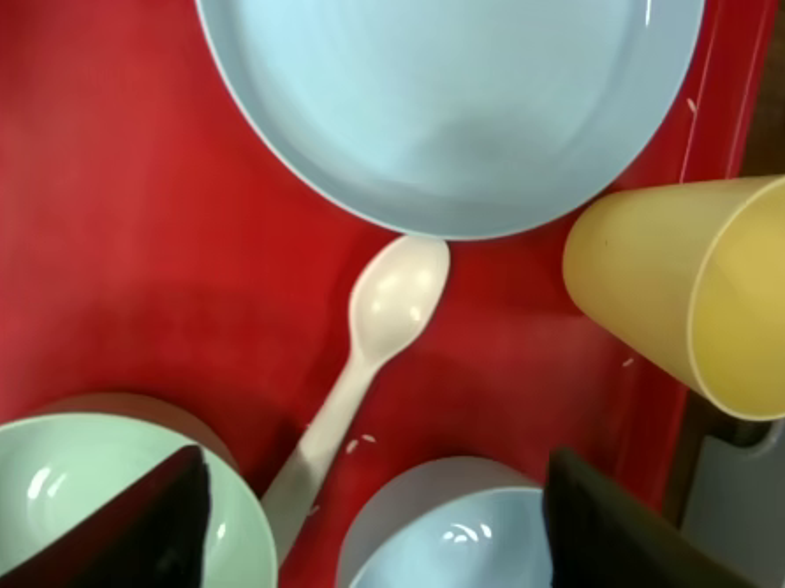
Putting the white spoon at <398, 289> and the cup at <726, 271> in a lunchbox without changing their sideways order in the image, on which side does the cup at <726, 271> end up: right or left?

right

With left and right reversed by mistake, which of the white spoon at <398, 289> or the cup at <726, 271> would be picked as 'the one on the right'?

the white spoon

